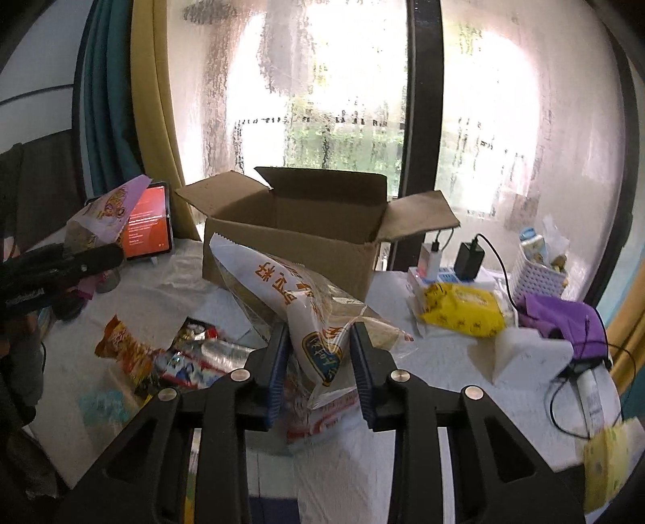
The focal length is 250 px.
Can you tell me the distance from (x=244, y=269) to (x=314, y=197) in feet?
1.388

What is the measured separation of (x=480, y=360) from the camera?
10.87 inches

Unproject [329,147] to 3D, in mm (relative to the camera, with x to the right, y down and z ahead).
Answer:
(24, -270, 529)

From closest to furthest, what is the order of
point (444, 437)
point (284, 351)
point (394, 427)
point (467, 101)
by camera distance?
point (394, 427) → point (284, 351) → point (444, 437) → point (467, 101)

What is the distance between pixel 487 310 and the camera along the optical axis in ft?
0.941

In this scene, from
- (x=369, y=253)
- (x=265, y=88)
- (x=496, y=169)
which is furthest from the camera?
(x=265, y=88)

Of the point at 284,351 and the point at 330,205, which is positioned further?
the point at 330,205

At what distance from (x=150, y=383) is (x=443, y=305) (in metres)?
0.382

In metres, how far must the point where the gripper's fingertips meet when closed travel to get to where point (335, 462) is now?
0.165

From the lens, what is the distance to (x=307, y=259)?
1.070 ft

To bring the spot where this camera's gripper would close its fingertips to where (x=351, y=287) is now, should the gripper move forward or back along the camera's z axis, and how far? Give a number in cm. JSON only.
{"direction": "forward", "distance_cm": 18.8}

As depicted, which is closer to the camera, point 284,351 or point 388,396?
point 388,396

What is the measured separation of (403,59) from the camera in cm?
38.8

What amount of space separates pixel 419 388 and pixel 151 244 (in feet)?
1.945

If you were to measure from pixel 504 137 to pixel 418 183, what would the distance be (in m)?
0.252

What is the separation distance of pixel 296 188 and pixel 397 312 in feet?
1.070

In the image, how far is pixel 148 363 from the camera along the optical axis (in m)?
0.237

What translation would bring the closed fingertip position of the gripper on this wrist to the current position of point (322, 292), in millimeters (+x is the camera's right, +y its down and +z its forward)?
(1, -21, 11)

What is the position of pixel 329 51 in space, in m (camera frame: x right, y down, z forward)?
(0.022, -0.483, 0.409)

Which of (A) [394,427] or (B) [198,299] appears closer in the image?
(A) [394,427]

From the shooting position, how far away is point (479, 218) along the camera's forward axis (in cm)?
49.7

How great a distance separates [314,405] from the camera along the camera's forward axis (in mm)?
110

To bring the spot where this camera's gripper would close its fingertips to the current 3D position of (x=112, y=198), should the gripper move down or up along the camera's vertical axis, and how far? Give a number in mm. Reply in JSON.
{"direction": "up", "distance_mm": 89}

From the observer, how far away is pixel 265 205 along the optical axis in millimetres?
544

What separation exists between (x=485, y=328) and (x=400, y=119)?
45.3 cm

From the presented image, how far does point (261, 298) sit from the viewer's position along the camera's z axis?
0.426 feet

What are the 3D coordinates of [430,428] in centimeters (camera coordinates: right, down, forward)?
(2.9, 4.3, 4.9)
